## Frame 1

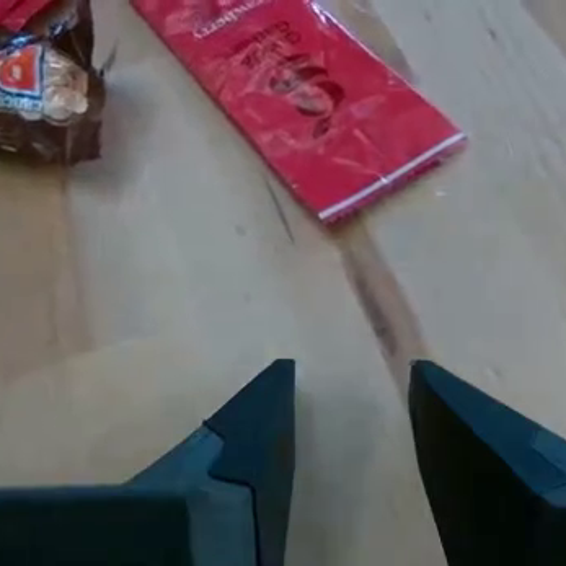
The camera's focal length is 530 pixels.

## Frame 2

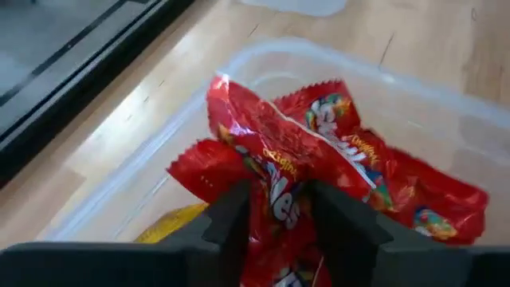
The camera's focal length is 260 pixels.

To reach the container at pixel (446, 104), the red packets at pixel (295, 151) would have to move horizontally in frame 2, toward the right.
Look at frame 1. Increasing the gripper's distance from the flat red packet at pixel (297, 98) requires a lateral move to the right.
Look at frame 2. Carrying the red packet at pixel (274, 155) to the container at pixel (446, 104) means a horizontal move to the right in the frame.
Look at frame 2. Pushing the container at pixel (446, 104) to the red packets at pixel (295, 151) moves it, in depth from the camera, closer
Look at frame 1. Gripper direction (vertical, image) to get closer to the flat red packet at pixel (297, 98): up.
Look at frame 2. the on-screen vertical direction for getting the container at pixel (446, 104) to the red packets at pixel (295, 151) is down
